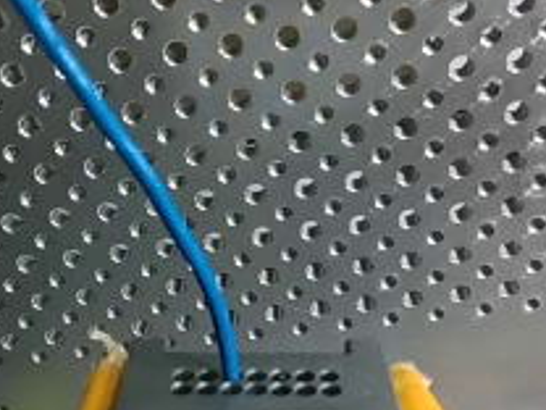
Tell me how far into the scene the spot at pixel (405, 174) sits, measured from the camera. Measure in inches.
Approximately 12.3 in
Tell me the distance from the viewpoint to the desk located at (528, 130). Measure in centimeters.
Approximately 30.0 cm
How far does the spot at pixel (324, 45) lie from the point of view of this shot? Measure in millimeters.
Approximately 283 mm
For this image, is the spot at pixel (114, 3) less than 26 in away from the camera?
Yes
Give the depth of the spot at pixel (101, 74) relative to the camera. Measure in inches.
Approximately 11.3 in
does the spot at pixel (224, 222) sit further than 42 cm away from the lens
No
